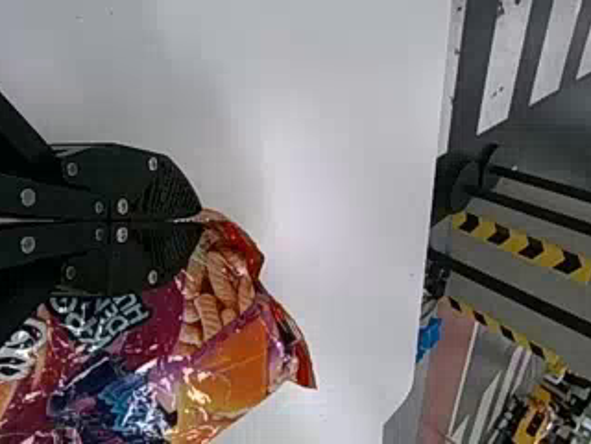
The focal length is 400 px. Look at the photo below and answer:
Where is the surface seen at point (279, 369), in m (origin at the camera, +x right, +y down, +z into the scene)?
(-0.009, 0.085, 0.234)

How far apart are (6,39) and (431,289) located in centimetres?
253.6

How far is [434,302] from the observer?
100.81 inches

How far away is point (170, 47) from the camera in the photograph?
0.756ft

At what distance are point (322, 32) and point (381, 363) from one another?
18.73 inches

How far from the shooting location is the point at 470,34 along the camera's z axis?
180.7 cm

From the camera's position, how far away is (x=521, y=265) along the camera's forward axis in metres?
2.16

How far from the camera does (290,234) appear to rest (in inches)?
13.91

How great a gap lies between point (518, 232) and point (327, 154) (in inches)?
86.03

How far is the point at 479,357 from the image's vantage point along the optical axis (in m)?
4.43

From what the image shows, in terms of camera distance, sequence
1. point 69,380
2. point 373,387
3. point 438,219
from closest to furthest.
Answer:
point 69,380 < point 373,387 < point 438,219

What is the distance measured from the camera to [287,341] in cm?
23.5

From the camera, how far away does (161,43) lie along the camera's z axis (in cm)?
22.6

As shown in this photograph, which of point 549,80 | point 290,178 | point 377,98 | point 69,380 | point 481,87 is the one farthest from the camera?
point 549,80

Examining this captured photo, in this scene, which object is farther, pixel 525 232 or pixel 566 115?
pixel 566 115

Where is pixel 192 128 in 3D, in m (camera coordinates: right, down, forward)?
(-0.064, -0.059, 0.258)

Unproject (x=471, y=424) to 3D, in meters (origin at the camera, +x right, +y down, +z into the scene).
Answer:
(2.571, 2.954, 5.625)

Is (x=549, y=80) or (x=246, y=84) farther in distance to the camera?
(x=549, y=80)

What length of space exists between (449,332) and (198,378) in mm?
3534

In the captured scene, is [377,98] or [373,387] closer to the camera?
[377,98]

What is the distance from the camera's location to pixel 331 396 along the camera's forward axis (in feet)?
1.73

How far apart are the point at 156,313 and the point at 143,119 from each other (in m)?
0.11

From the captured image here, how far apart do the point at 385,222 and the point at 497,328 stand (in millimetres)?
2406
